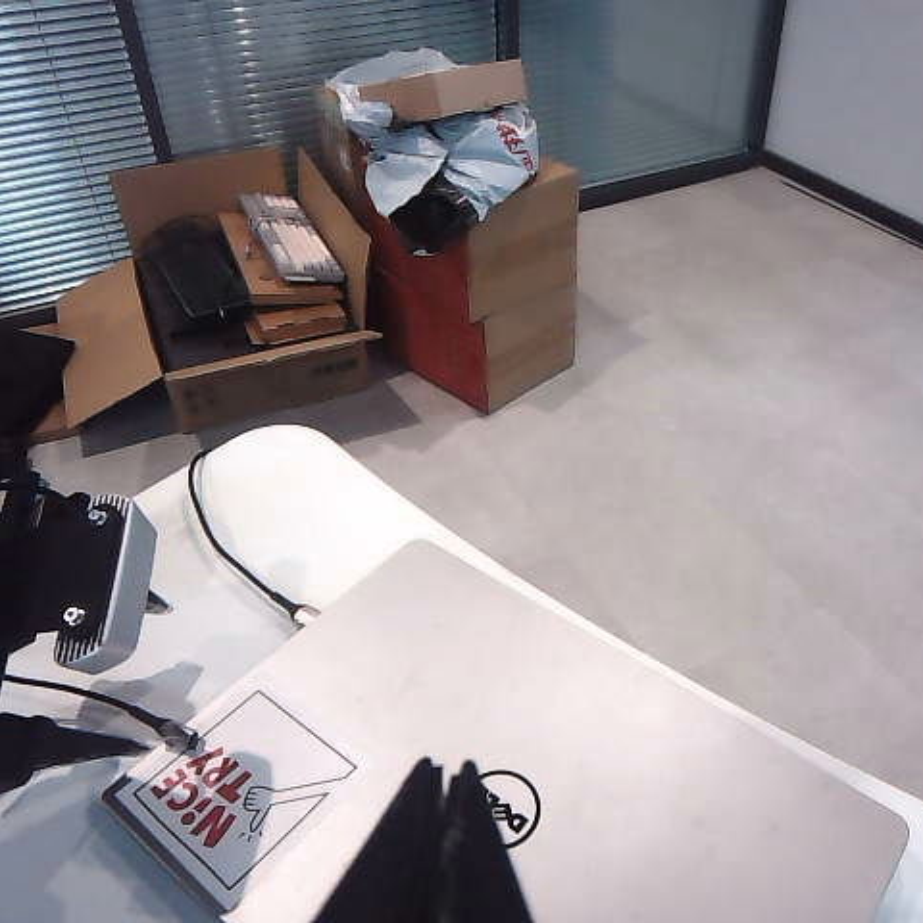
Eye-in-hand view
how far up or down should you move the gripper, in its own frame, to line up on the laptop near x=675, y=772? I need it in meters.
down by 0.281 m
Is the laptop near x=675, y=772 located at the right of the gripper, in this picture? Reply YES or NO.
YES
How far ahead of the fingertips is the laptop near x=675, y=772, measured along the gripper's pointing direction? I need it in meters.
0.231 m
